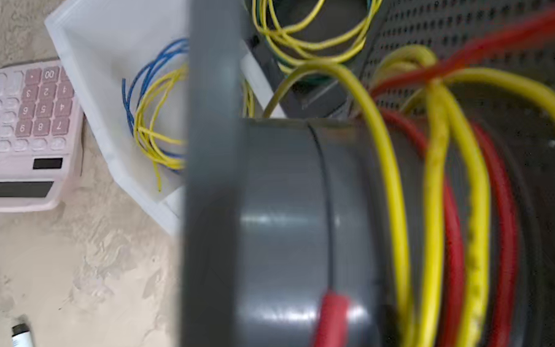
Does the spot at <156, 86> lie farther from the camera than the spot at <143, 173>? Write 1 for yes and 0 for no. 1
How far back from the lens is the white bin seen at <112, 19>? Round it. 34 cm
nearer the camera? the spot at <554, 88> or the spot at <17, 144> the spot at <554, 88>
Is the spot at <13, 105> out past 50 cm from the camera? Write 1 for yes and 0 for no. 0
What is the true 3D distance from the white bin seen at <112, 19> to the pink calculator seen at <22, 134>? Round it. 14 cm
The spot at <92, 228> is how far from the spot at <13, 105>? Round it. 14 cm
